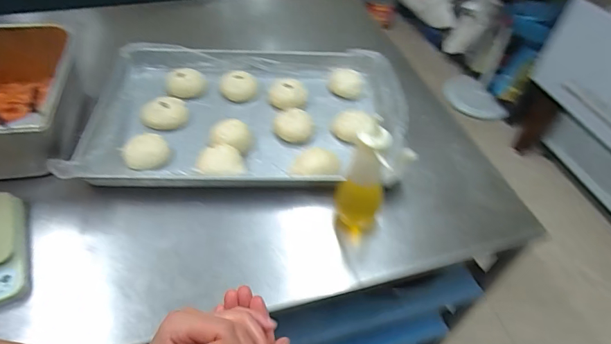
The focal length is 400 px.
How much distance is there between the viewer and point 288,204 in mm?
755

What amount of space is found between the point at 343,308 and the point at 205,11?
1101 mm

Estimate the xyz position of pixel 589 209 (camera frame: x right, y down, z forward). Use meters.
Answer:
(1.310, 0.174, 1.847)

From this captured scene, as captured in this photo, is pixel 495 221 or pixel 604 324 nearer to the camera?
pixel 495 221

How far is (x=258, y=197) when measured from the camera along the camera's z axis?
0.752m

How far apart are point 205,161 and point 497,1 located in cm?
210.1

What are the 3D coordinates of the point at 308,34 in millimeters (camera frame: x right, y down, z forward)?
(9, -380, 1109)

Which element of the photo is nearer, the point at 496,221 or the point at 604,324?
the point at 496,221

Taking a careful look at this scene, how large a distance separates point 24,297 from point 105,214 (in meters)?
0.178

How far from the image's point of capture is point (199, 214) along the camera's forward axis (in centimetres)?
72.4

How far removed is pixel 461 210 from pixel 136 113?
2.296 ft

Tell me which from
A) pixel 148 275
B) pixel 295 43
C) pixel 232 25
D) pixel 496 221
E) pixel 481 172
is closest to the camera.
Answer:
pixel 148 275

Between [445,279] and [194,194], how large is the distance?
1.668ft

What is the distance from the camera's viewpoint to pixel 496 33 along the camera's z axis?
7.180 ft

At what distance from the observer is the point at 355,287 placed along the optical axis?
0.629 meters

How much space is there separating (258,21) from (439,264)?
883 millimetres

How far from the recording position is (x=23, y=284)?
0.604m

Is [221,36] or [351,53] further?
[221,36]

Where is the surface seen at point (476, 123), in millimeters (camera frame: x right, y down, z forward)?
(990, -279, 2325)

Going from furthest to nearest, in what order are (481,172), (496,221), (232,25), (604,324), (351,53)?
(604,324) → (232,25) → (351,53) → (481,172) → (496,221)

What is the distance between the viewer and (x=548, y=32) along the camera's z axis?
6.139ft

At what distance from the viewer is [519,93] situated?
211.9 centimetres

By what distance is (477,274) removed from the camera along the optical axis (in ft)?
2.870
